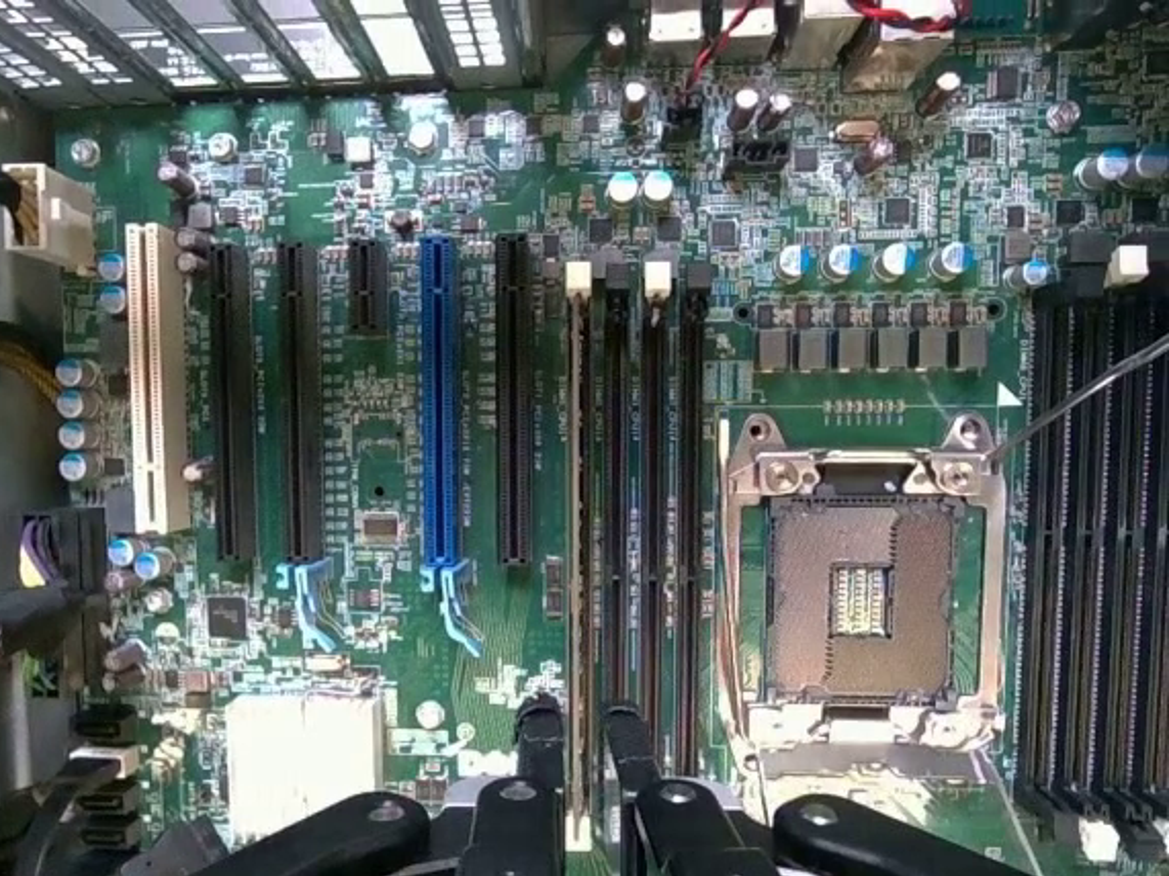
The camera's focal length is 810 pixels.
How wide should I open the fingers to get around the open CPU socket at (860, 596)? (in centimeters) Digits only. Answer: 7.3
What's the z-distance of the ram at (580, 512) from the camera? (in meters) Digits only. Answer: 0.225
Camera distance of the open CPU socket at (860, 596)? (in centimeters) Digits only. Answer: 22.2
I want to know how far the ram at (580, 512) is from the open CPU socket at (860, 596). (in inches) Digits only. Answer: 3.2
